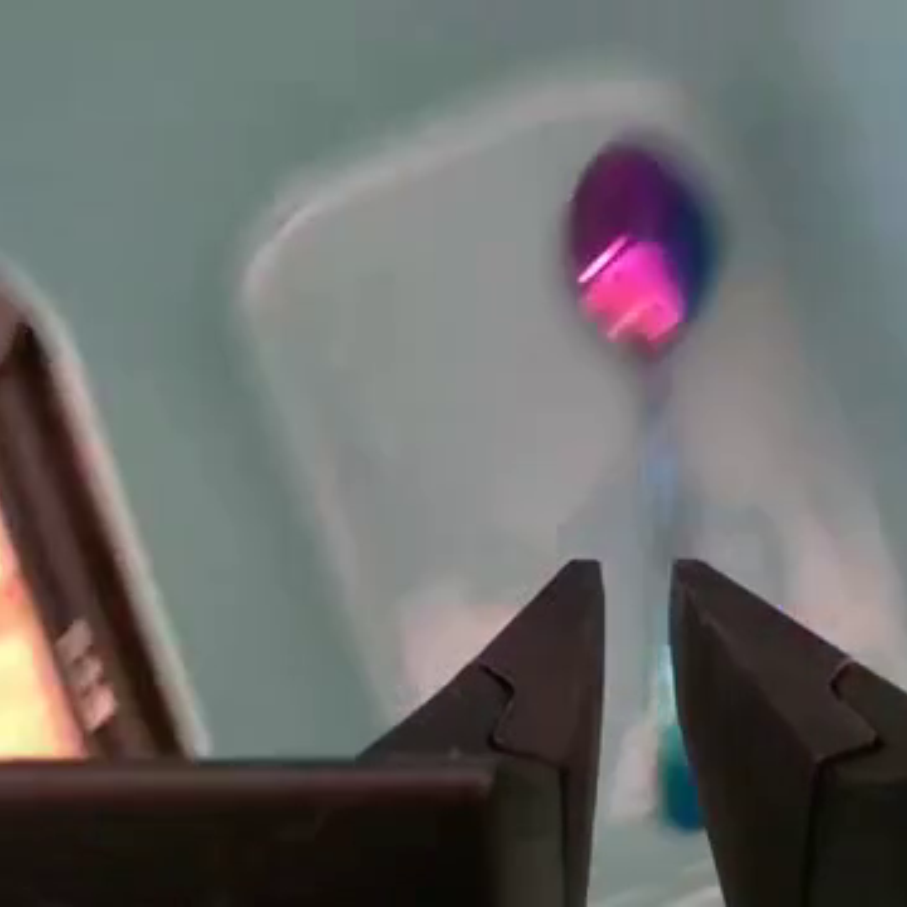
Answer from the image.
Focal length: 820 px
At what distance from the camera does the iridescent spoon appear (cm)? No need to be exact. 23
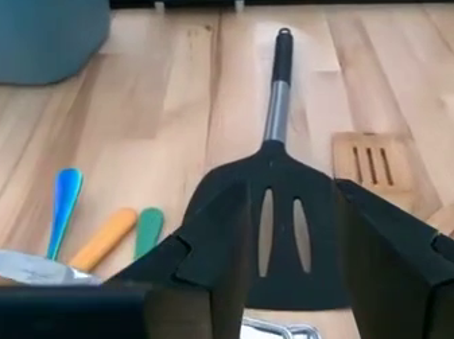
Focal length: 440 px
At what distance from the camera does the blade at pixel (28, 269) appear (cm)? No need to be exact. 28
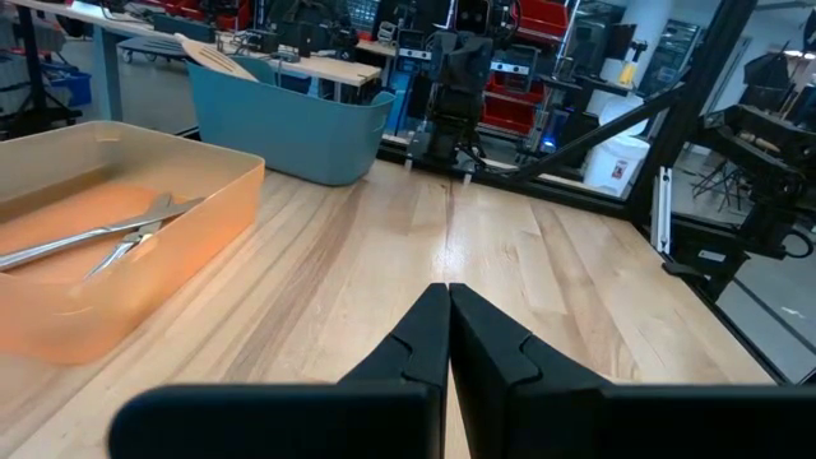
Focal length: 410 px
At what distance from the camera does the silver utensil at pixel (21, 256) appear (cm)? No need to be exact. 31
